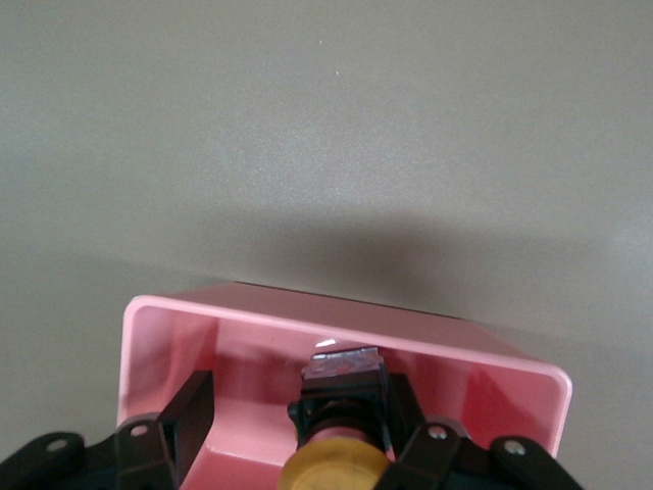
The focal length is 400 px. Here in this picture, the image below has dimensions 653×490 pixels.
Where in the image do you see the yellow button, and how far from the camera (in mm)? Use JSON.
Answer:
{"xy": [338, 461], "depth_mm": 112}

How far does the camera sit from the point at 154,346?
0.468 ft

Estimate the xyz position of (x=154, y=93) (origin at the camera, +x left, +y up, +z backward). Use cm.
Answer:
(8.6, 7.6, -19.3)

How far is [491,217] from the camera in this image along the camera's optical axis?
0.607 ft

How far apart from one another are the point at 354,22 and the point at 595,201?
138mm

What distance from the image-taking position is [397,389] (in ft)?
0.450

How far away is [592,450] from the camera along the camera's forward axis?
0.631ft

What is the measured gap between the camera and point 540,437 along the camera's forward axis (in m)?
0.129

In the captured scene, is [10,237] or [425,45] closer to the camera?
[425,45]

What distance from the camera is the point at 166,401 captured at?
0.518ft

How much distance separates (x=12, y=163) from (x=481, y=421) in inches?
10.36

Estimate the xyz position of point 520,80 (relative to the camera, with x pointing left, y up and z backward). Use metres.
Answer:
(-0.087, 0.075, -0.178)

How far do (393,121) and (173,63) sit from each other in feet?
0.362

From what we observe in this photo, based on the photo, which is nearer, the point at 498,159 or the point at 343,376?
the point at 343,376

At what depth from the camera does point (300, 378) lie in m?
0.200

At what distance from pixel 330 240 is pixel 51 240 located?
148 mm

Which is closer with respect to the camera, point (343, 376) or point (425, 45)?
point (343, 376)

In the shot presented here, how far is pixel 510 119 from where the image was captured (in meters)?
0.180
